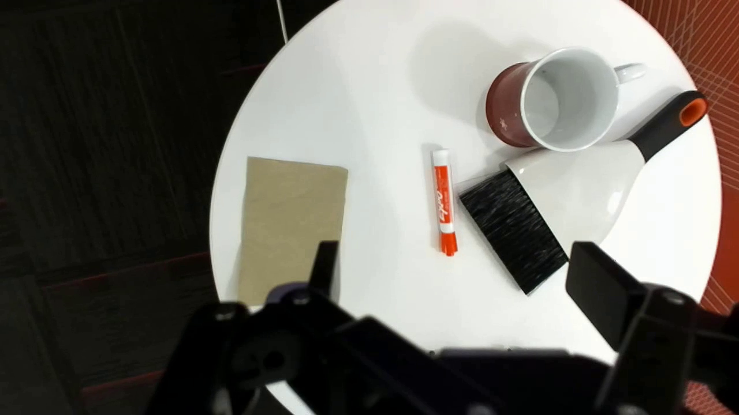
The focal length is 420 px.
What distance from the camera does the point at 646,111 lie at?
0.483 metres

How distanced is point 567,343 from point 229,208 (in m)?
0.441

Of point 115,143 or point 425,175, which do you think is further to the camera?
point 115,143

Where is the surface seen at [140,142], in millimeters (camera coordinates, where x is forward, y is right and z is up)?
(1098, -602, 173)

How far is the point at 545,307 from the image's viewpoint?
0.519 metres

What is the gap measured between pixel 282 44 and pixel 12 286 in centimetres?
96.3

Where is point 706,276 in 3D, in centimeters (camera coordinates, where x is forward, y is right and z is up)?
(53.8, 42.3, -8.6)

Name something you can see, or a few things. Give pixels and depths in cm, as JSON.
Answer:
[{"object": "red mug cup", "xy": [507, 106], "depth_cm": 40.8}, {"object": "white dustpan", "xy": [583, 184], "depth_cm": 46.0}, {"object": "brown paper sheet", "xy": [291, 225], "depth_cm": 46.3}, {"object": "black brush", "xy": [514, 230], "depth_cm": 46.9}, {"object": "round white table", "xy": [386, 277], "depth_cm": 48.8}]

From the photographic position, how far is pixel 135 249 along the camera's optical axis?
1151 mm

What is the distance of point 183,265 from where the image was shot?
117.4 centimetres

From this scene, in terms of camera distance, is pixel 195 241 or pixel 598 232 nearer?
pixel 598 232

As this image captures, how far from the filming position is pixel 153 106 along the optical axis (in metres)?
1.084

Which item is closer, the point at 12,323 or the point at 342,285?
the point at 342,285

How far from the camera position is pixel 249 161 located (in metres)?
0.447

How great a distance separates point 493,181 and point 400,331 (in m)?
0.206

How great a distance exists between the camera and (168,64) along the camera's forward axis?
106.8 cm

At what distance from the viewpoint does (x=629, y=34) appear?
0.464m

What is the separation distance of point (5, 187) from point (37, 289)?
280mm
